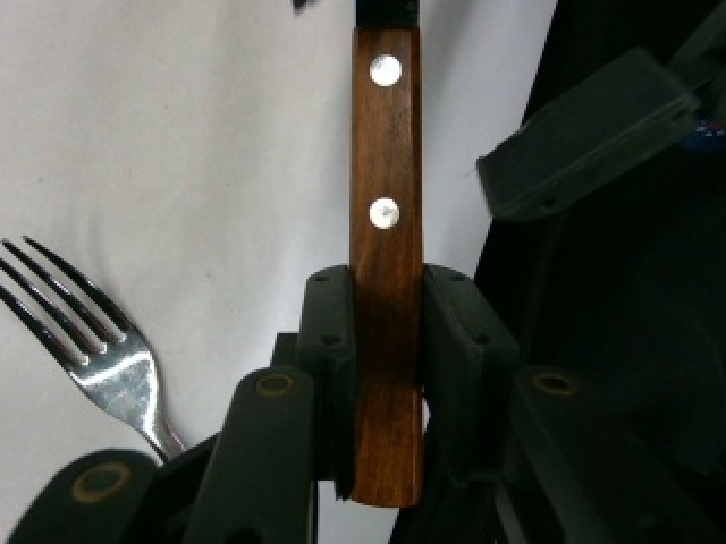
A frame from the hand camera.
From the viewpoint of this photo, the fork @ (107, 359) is 14.9 centimeters away.
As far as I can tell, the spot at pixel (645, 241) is 21.3 centimeters from the camera.
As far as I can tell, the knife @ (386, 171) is 8.3 centimeters from the camera.
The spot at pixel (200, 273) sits 15.5 centimeters from the camera.
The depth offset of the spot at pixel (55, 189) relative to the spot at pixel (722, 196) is -7.2 centimeters.
